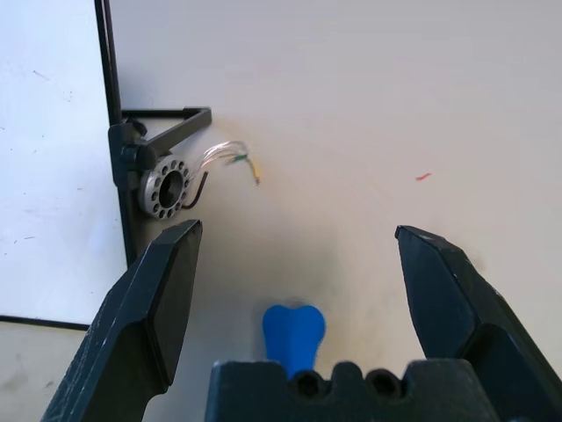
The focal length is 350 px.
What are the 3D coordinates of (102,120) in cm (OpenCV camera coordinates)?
(-9.3, -4.8, 18.4)

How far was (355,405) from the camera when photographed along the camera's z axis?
6.3 cm

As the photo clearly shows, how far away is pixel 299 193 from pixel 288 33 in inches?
5.38

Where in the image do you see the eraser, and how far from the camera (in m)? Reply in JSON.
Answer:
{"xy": [293, 338], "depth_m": 0.171}

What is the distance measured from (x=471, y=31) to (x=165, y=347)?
0.273 metres

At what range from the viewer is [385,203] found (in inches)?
7.83

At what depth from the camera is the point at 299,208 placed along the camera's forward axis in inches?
8.15

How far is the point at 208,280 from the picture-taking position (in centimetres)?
20.2

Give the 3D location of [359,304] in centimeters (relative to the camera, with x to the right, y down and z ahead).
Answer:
(4.4, 4.9, 18.1)

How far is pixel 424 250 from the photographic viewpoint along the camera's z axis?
10.8 cm

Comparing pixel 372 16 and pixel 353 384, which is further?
pixel 372 16

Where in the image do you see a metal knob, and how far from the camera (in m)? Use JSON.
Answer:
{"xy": [168, 185], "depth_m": 0.201}

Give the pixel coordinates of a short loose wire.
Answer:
(232,158)

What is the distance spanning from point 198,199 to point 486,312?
173 mm

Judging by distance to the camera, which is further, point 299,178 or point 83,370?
point 299,178

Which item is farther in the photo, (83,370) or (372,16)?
(372,16)

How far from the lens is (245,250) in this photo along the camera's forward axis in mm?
204

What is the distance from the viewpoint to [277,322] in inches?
6.99

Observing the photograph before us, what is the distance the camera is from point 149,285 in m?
0.084

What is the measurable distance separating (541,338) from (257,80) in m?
0.225
